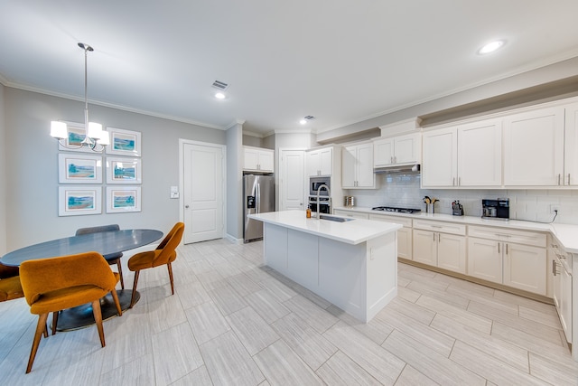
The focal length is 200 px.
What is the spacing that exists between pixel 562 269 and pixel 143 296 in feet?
14.1

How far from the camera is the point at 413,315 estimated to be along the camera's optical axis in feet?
6.63

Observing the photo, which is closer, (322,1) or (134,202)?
(322,1)

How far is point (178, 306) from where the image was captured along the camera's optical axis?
2.19 m

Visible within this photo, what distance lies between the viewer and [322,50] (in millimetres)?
2150

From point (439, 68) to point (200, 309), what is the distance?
4018 mm

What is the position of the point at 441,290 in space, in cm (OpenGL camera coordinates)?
(192, -123, -249)

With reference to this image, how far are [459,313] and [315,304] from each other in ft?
4.85

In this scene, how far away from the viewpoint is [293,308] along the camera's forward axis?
2.14 metres

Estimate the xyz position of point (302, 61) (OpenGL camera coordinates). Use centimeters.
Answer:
(16, 156, -235)

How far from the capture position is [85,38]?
1961 mm

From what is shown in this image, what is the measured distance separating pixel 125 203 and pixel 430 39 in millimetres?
5083

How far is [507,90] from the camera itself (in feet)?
8.34

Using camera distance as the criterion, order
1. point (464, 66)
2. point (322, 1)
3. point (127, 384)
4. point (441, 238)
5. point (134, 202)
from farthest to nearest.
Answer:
point (134, 202) > point (441, 238) > point (464, 66) > point (322, 1) > point (127, 384)

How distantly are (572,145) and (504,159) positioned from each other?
0.52 metres

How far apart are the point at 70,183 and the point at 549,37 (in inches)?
251

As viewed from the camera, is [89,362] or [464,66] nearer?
[89,362]

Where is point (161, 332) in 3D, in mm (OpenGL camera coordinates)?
(-1173, -1276, -1805)

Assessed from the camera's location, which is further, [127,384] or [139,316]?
[139,316]

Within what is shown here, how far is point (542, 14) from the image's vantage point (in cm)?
171

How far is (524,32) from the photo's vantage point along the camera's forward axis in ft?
6.23

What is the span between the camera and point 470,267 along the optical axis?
2.65 m

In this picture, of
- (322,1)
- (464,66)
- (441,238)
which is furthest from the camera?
(441,238)
